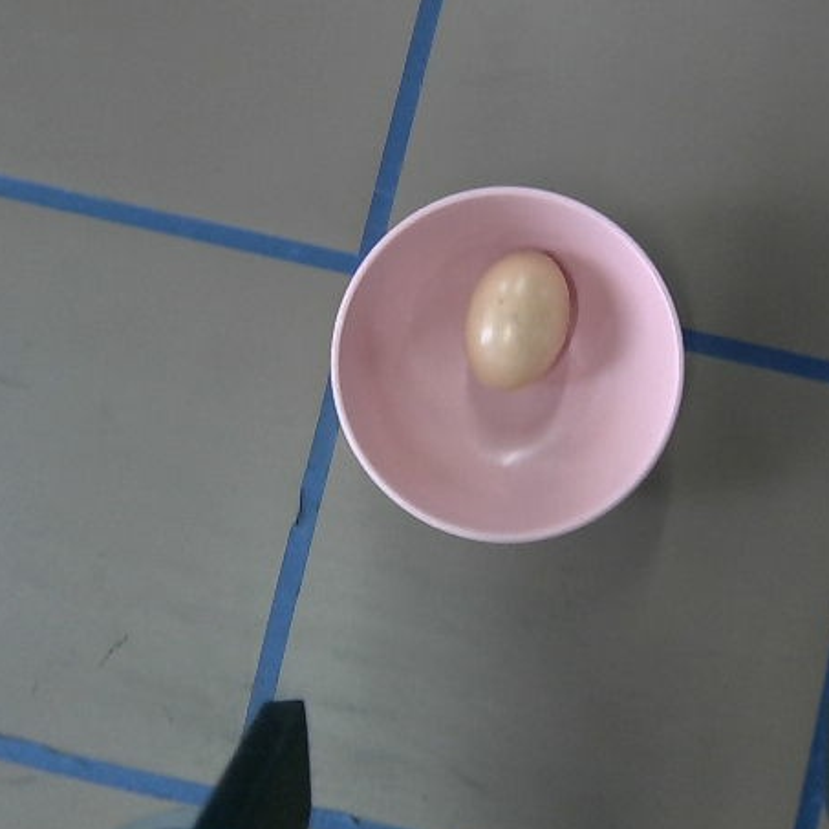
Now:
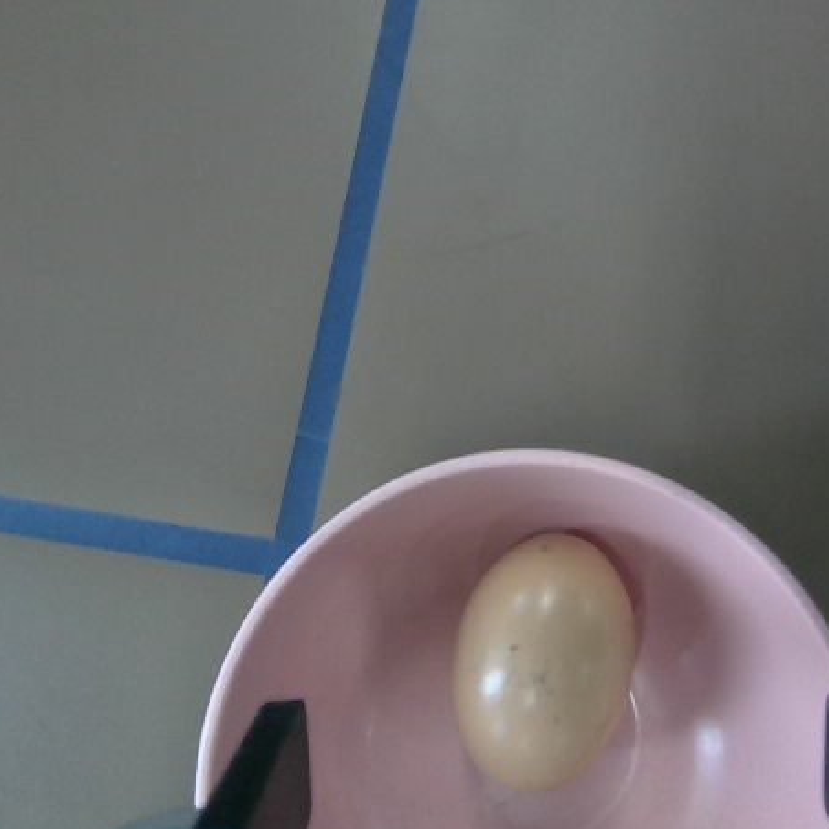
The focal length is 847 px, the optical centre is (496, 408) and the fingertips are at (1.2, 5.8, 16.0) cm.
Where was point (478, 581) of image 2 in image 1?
[481, 275]
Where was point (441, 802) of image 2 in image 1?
[452, 408]
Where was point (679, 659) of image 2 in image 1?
[595, 334]
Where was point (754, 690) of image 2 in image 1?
[634, 351]
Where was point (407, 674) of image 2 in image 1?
[437, 335]
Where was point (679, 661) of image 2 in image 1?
[595, 335]
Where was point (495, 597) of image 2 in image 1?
[491, 282]
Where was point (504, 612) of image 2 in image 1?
[496, 290]
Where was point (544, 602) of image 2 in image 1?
[518, 285]
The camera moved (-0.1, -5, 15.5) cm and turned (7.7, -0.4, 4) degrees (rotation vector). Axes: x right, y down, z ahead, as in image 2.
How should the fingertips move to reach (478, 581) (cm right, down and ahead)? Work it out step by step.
Same point in image 1: (481, 275)
Lens distortion: small
With the camera's turn undone = (481, 275) rotated by (-7.7, 0.4, -4) degrees = (482, 391)
Parallax in y = 391 - 581 = -190 px
Pixels from centre = 391 - 408 = -17 px
Depth = (focal length × move down - pixels from centre × move ahead) / parallax = (847 × (-5) - (-17) × 15.5) / (-190) = (-4235 - (-263.5)) / (-190) = -3971.5 / (-190) = 20.9 cm
Right of the camera = (x - centre x) × depth / focal length = (478 - 496) × 20.9 / 847 = -0.4 cm
Down from the camera = (y - centre y) × depth / focal length = (581 - 408) × 20.9 / 847 = 4.3 cm
Offset = (right, down, depth) - fingertips = (-0.4, 4.3, 20.9) - (1.2, 5.8, 16.0) = (-1.6, -1.5, 4.9) cm
Is that point where the fingertips would close? no
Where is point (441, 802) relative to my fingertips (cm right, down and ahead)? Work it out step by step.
Same point in image 1: (452, 408)
Lens distortion: small
With the camera's turn undone = (452, 408) rotated by (-7.7, 0.4, -4) degrees = (462, 525)
Parallax in y = 525 - 802 = -277 px
Pixels from centre = 525 - 408 = 117 px
Depth = (focal length × move down - pixels from centre × move ahead) / parallax = (847 × (-5) - 117 × 15.5) / (-277) = (-4235 - 1813.5) / (-277) = -6048.5 / (-277) = 21.8 cm
Right of the camera = (x - centre x) × depth / focal length = (441 - 496) × 21.8 / 847 = -1.4 cm
Down from the camera = (y - centre y) × depth / focal length = (802 - 408) × 21.8 / 847 = 10.1 cm
Offset = (right, down, depth) - fingertips = (-1.4, 10.1, 21.8) - (1.2, 5.8, 16.0) = (-2.6, 4.3, 5.8) cm
Is that point where the fingertips would close? no
